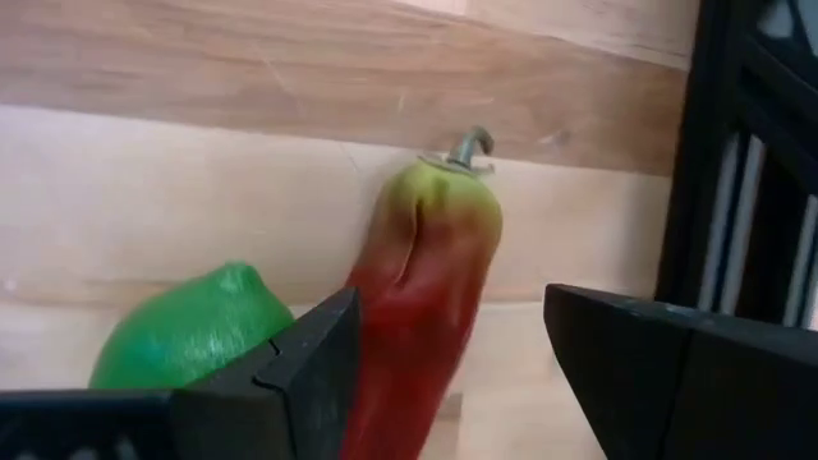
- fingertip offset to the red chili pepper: left: 6 millimetres, then up: 13 millimetres, then forward: 12 millimetres
